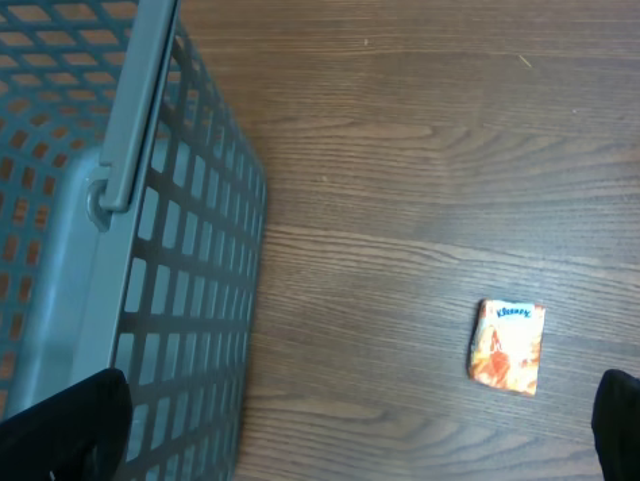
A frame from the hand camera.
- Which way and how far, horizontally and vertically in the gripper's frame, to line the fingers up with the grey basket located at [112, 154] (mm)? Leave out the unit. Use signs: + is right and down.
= -103, -23
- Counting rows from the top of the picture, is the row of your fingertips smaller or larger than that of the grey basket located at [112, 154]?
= larger
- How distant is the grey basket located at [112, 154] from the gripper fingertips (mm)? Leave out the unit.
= 154
